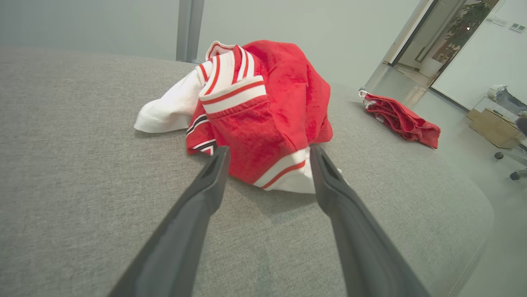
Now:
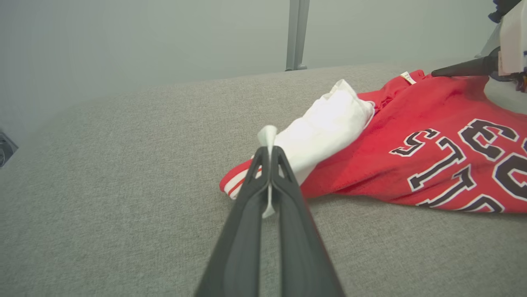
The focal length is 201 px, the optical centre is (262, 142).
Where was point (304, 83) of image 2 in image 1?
[138, 71]
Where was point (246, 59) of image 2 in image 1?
[123, 38]
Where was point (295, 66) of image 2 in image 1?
[188, 59]
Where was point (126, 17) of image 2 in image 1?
out of view
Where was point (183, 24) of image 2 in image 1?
out of view
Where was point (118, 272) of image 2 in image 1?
out of view
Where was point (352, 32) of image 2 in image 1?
[252, 40]
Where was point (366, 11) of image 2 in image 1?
[265, 23]
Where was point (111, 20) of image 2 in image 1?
out of view
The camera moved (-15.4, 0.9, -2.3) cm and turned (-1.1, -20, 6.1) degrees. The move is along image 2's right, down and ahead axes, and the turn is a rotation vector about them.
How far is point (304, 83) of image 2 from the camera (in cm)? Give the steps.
Same point in image 1: (138, 71)
Lens distortion: small
Without the rotation = (138, 71) rotated by (1.1, 20, -6.1) degrees = (214, 85)
Disparity in x = 214 − 304 = -90 px
Pixels from centre = 214 − 262 = -48 px
Depth = (focal length × move right − pixels from centre × move ahead) / disparity = (201 × (-15.4) − (-48) × (-2.3)) / (-90) = (-3095.4 − 110.4) / (-90) = -3205.8 / (-90) = 35.6 cm
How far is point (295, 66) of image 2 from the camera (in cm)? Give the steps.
Same point in image 1: (188, 59)
Lens distortion: small
Without the rotation = (188, 59) rotated by (1.1, 20, -6.1) degrees = (253, 65)
Disparity in x = 253 − 295 = -42 px
Pixels from centre = 253 − 262 = -9 px
Depth = (focal length × move right − pixels from centre × move ahead) / disparity = (201 × (-15.4) − (-9) × (-2.3)) / (-42) = (-3095.4 − 20.7) / (-42) = -3116.1 / (-42) = 74.2 cm
